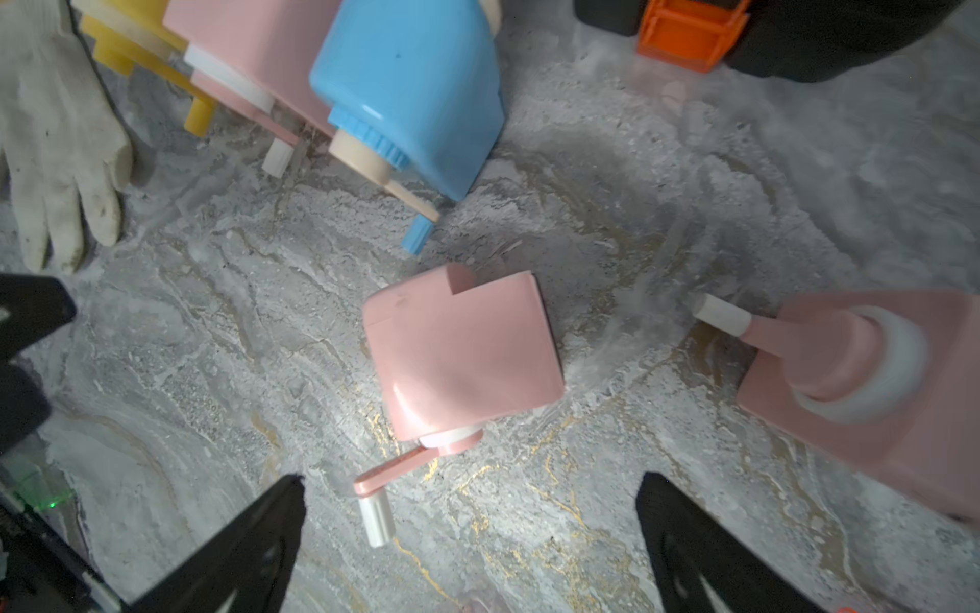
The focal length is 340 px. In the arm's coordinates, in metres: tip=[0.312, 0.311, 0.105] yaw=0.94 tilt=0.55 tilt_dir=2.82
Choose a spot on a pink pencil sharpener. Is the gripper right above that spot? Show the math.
Pink pencil sharpener: pixel (461, 356)
Spot straight below the gripper: (510, 410)
Gap right in the picture: about -0.015 m
Gap up in the picture: about 0.031 m
Picture right, in the arm's axes = (cos(yaw), sin(yaw)) = (cos(0.94), sin(0.94)) = (0.590, 0.808)
Picture up, in the arm's axes = (-sin(yaw), cos(yaw)) = (-0.808, 0.590)
Move = gap right * picture right + gap up * picture up = -0.015 * (0.590, 0.808) + 0.031 * (-0.808, 0.590) = (-0.034, 0.006) m
Target = tip + move = (0.312, 0.311) + (-0.034, 0.006) = (0.278, 0.317) m
Length of the move = sqrt((-0.034)^2 + 0.006^2) = 0.035 m
Lined up (within 0.02 m)? 0.035 >= 0.02, so no
